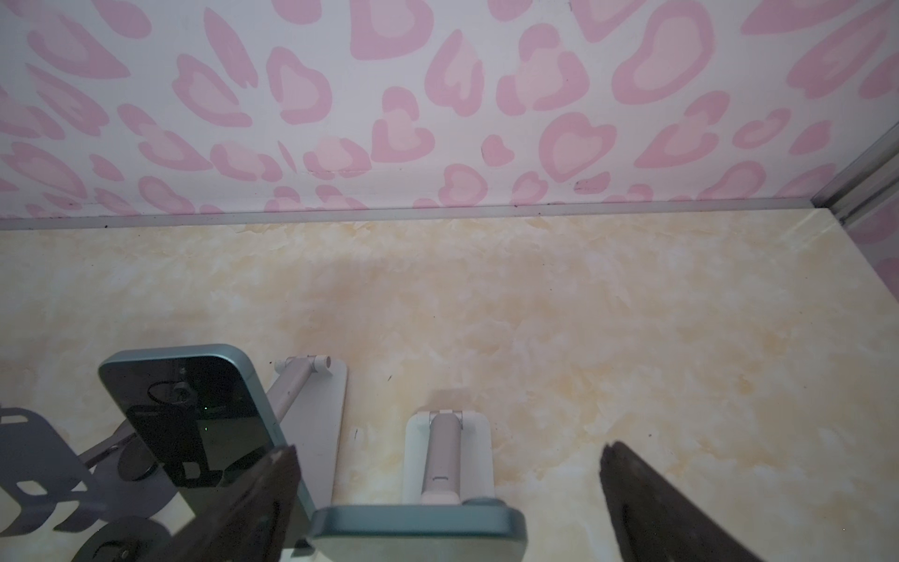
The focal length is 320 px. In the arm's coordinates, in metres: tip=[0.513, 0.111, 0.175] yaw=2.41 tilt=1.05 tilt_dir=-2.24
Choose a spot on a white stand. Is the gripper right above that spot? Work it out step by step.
White stand: at (475, 449)
Going straight down, the gripper lands at: (466, 488)
Error right in the image: about 0.008 m
Error up in the image: about 0.023 m
Image right, in the arm's axes = (cos(yaw), sin(yaw)) = (cos(2.41), sin(2.41)) = (-0.744, 0.668)
Image up, in the arm's axes = (-sin(yaw), cos(yaw)) = (-0.668, -0.744)
Move = error right * image right + error up * image up = 0.008 * (-0.744, 0.668) + 0.023 * (-0.668, -0.744) = (-0.021, -0.012) m
Goal = tip + move = (0.513, 0.111) + (-0.021, -0.012) = (0.492, 0.099) m
Distance to move = sqrt((-0.021)^2 + (-0.012)^2) = 0.024 m
Lined up (within 0.02 m)? 0.024 >= 0.02, so no
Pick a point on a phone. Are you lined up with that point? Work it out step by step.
Phone: at (188, 395)
Going straight down, the gripper lands at: (466, 488)
Error right in the image: about -0.126 m
Error up in the image: about 0.029 m
Image right, in the arm's axes = (cos(yaw), sin(yaw)) = (cos(2.41), sin(2.41)) = (-0.744, 0.668)
Image up, in the arm's axes = (-sin(yaw), cos(yaw)) = (-0.668, -0.744)
Move = error right * image right + error up * image up = -0.126 * (-0.744, 0.668) + 0.029 * (-0.668, -0.744) = (0.074, -0.106) m
Goal = tip + move = (0.513, 0.111) + (0.074, -0.106) = (0.587, 0.005) m
Distance to move = sqrt(0.074^2 + (-0.106)^2) = 0.129 m
Lined up (within 0.02 m)? 0.129 >= 0.02, so no
